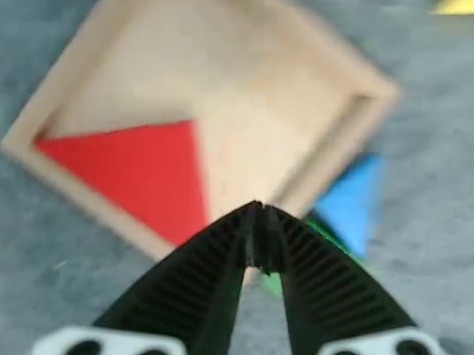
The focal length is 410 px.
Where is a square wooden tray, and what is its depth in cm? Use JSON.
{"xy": [191, 35], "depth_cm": 17.2}
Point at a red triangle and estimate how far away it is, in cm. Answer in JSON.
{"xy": [143, 167], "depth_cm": 17.3}
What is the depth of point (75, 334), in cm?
7.0
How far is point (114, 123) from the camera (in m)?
0.177
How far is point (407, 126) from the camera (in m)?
0.182
